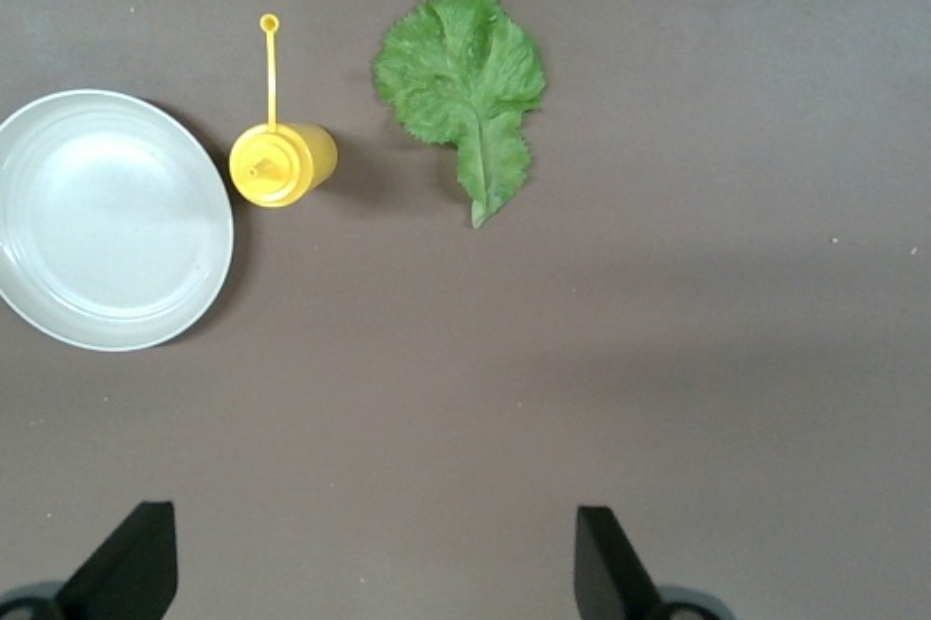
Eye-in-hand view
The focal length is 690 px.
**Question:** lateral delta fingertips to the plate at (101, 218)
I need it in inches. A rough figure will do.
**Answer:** left by 9 in

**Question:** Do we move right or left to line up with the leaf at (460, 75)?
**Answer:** right

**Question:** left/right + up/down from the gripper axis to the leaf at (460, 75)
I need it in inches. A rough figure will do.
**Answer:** right by 2 in, then up by 6 in

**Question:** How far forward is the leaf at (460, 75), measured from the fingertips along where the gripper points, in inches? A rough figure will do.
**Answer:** 14 in

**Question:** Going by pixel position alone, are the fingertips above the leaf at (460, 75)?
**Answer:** no

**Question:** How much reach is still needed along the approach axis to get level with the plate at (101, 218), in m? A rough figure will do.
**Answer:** 0.38 m

